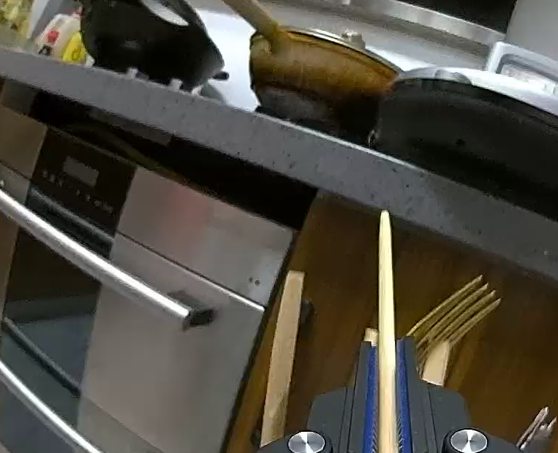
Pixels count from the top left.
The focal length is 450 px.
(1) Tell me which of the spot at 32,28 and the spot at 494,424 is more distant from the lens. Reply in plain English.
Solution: The spot at 32,28 is further away.
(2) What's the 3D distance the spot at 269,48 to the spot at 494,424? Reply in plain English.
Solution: Around 0.571 meters.
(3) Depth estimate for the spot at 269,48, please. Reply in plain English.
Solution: 0.637 meters, roughly.
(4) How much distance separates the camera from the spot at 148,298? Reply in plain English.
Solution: I'd estimate 0.397 meters.
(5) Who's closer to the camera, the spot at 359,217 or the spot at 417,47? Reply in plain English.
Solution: I'd say the spot at 359,217.
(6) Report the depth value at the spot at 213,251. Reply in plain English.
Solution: Estimated at 0.427 meters.
